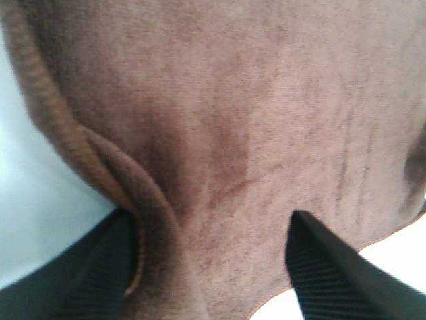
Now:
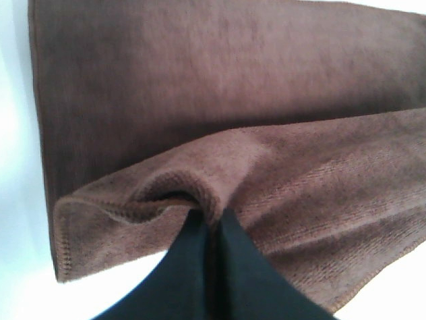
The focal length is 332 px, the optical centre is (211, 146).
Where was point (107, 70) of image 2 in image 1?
out of view
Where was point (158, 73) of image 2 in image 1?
out of view
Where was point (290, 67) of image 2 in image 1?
out of view
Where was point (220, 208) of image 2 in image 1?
moved
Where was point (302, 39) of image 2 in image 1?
out of view
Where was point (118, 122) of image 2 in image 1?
out of view
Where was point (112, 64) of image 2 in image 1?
out of view
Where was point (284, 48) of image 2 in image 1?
out of view
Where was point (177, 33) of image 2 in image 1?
out of view
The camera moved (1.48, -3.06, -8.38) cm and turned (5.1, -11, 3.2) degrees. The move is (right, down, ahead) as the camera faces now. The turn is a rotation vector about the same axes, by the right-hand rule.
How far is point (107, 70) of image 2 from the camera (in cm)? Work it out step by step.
Match in image 1: out of view, so can't triangulate
Estimated depth ≈ 17.4 cm
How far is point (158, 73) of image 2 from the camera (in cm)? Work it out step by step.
Match in image 1: out of view, so can't triangulate
Estimated depth ≈ 18.4 cm
